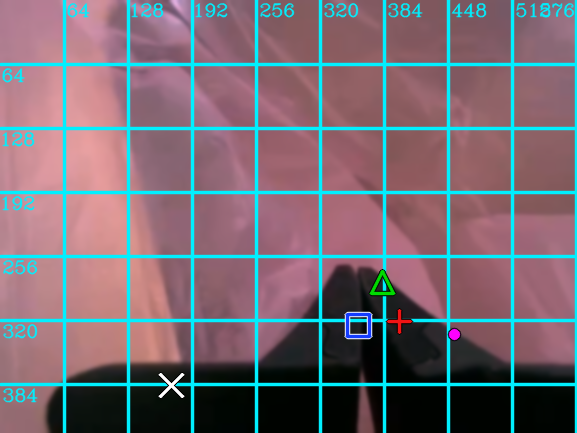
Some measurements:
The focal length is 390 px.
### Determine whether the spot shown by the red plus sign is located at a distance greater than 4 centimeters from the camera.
yes

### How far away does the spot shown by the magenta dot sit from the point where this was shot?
6.5 centimeters

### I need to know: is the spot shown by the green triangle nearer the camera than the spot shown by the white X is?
no

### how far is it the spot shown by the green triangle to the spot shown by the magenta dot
2.8 centimeters

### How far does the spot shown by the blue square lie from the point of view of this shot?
7.0 centimeters

